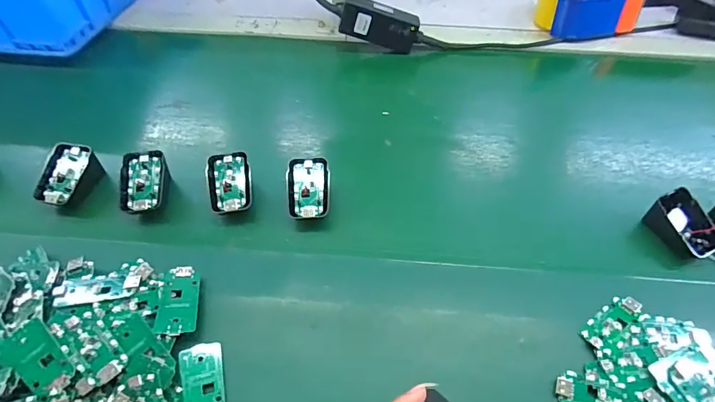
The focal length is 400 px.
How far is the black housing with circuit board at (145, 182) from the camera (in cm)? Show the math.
Endpoints: (146, 151), (146, 213)
True size ~ 6.8 cm
Size in pixels = 213 - 151 = 62 px
Depth = focal length * true size / size in pixels = 400 * 6.8 / 62 = 43.9 cm
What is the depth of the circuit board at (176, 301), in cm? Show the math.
Endpoints: (186, 266), (172, 336)
True size ~ 6.4 cm
Size in pixels = sqrt((186 - 172)**2 + (336 - 266)**2) = 71 px
Depth = focal length * true size / size in pixels = 400 * 6.4 / 71 = 36.1 cm
